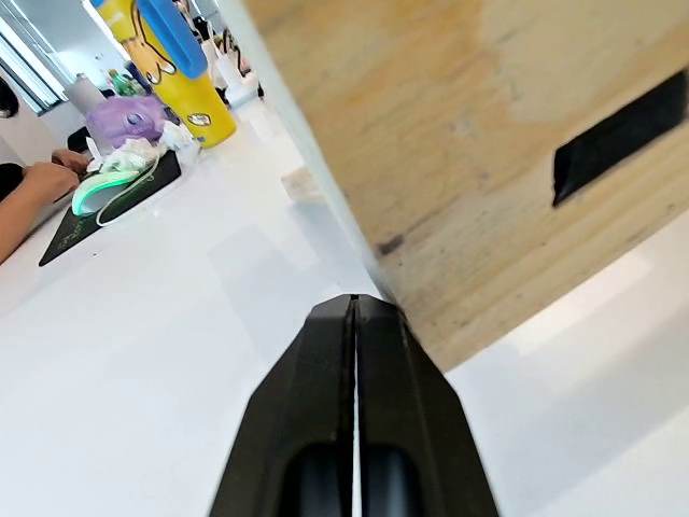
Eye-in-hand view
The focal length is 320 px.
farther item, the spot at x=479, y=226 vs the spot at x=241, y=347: The spot at x=241, y=347.
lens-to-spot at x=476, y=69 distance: 6.1 centimeters.
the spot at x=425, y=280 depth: 8.1 centimeters.
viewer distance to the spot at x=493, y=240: 8.1 centimeters.
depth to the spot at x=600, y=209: 8.7 centimeters.
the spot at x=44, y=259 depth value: 44.5 centimeters.
